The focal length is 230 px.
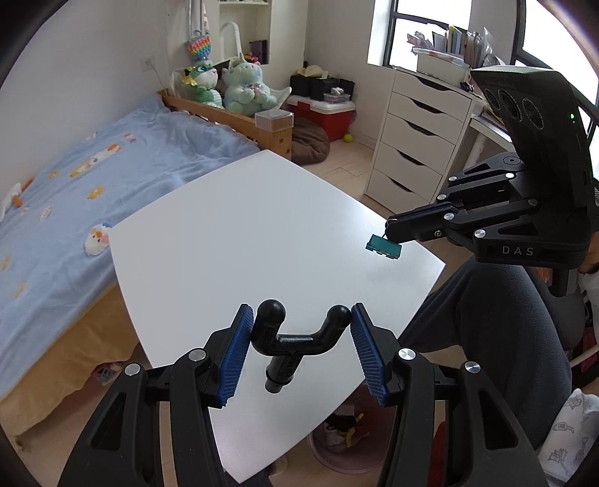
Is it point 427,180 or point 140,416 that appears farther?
point 427,180

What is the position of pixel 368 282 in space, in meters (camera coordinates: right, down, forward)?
(0.074, 0.032, 0.252)

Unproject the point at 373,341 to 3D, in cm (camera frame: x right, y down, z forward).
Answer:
(2.9, 3.5, 8.6)

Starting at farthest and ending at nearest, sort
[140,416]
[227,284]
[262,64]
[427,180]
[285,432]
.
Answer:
[262,64]
[427,180]
[227,284]
[285,432]
[140,416]

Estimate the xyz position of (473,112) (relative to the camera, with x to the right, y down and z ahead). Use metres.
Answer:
(0.616, -0.512, 0.540)

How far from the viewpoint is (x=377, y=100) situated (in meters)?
1.288

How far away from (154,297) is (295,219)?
0.204 m

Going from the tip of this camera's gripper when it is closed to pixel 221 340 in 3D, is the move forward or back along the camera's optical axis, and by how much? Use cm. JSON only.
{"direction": "back", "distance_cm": 4.1}

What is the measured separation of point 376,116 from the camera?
137.2cm

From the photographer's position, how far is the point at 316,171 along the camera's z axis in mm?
1286

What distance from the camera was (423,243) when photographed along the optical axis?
3.236 ft

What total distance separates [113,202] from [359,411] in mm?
815

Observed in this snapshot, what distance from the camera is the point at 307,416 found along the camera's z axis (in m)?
0.162

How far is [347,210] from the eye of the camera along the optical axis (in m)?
0.327

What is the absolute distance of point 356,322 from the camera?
11.0cm

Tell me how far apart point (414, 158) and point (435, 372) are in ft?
3.259

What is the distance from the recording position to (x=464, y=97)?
0.516 meters

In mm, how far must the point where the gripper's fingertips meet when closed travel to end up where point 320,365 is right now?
93

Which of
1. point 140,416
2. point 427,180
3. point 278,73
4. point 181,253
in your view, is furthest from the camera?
point 278,73

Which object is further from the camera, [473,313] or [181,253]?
[473,313]

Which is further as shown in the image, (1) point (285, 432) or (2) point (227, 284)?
(2) point (227, 284)

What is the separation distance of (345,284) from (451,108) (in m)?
0.825

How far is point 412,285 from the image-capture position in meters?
0.253

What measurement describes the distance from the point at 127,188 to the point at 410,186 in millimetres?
1076

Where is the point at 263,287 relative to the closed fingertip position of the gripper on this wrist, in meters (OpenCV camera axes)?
(-0.041, 0.000, 0.110)

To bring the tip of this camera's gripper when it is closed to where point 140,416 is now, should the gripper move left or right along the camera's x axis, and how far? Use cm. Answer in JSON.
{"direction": "left", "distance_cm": 5.0}

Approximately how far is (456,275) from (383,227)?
182 millimetres
